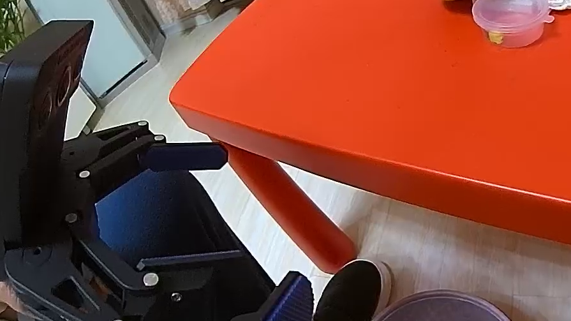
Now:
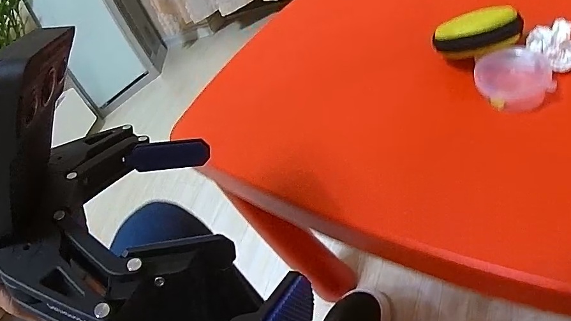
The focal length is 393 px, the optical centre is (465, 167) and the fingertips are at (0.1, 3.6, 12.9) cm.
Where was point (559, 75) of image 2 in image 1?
[556, 13]
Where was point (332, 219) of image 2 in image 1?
[328, 151]
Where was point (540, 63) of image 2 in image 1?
[537, 1]
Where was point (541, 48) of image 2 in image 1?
out of view
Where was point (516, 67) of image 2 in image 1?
[514, 5]
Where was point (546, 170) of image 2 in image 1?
[546, 95]
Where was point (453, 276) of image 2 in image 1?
[455, 202]
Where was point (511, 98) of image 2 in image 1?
[509, 31]
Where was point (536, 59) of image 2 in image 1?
out of view
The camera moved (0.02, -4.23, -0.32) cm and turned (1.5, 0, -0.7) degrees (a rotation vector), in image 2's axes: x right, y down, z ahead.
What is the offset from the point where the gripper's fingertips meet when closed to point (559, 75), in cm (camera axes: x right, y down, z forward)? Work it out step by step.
In image 1: (556, 13)
Lens distortion: too large to triangulate
Depth ≈ 31.7 cm
Right of the camera ≈ 7.9 cm
Down from the camera ≈ -7.7 cm
From the fingertips = (right, down, depth) - fingertips = (7.9, -7.7, 31.7) - (0.1, 3.6, 12.9) = (7.8, -11.3, 18.8) cm
Is that point where the fingertips would close? no
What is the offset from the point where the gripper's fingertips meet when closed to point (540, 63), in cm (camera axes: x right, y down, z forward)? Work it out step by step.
In image 1: (537, 1)
Lens distortion: too large to triangulate
Depth ≈ 29.9 cm
Right of the camera ≈ 5.9 cm
Down from the camera ≈ -8.2 cm
From the fingertips = (right, down, depth) - fingertips = (5.9, -8.2, 29.9) - (0.1, 3.6, 12.9) = (5.8, -11.8, 17.0) cm
Is that point where the fingertips would close? no
